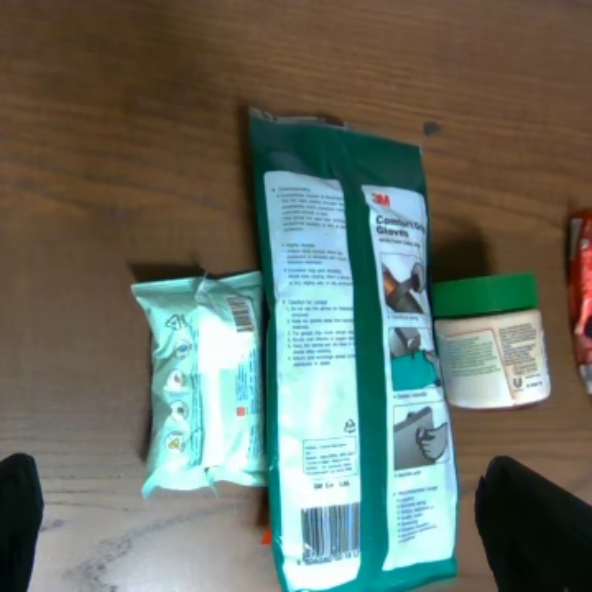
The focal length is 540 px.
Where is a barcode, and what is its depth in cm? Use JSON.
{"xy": [329, 523], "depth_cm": 29.4}
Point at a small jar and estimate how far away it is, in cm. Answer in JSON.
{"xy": [487, 314], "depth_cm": 32.6}
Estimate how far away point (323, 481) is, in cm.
29.4
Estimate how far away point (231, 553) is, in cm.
33.1
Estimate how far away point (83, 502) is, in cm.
30.9
